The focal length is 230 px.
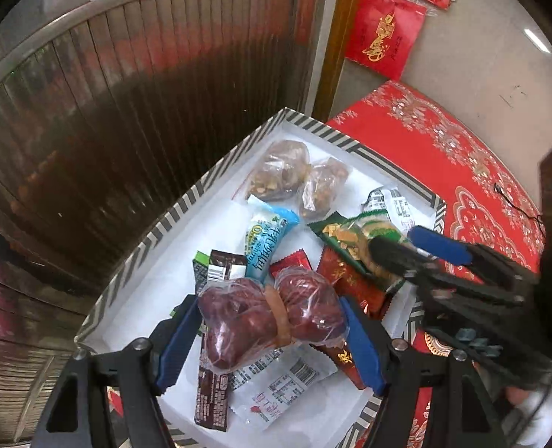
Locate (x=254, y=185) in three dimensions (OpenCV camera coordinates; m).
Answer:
(-0.020, -0.036, 0.210)

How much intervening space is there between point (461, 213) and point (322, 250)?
0.798 feet

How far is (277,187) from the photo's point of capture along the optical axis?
206 millimetres

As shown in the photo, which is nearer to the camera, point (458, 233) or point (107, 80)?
point (107, 80)

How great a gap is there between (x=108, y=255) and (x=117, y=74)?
301 mm

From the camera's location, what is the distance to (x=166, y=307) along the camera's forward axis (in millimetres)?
166

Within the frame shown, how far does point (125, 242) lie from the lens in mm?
356

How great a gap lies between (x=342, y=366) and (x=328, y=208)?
13.8 centimetres

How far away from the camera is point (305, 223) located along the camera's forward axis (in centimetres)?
21.2

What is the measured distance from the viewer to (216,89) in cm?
34.4

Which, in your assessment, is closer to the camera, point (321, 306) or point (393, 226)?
point (321, 306)

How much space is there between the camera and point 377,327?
3.26 inches

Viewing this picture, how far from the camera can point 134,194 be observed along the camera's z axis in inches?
12.77

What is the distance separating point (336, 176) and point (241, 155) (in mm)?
96

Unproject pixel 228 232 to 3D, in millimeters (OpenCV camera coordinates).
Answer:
(-43, 7, 205)

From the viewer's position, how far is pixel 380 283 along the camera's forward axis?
0.517 feet
